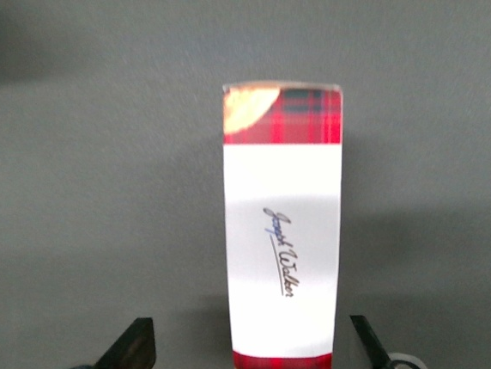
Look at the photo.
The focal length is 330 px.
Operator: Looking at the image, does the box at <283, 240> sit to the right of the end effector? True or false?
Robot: true
